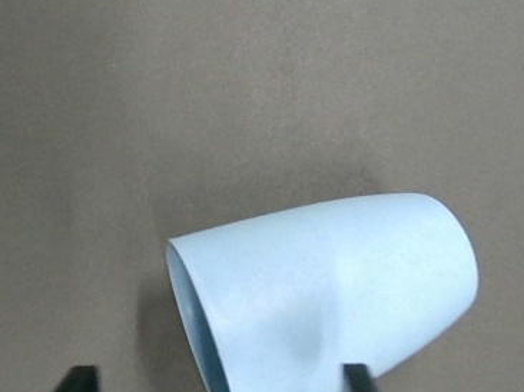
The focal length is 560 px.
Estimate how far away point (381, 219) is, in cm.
18.9
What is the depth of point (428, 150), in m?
0.277
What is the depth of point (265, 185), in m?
0.262
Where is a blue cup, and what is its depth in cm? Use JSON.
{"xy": [288, 295], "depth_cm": 16.4}
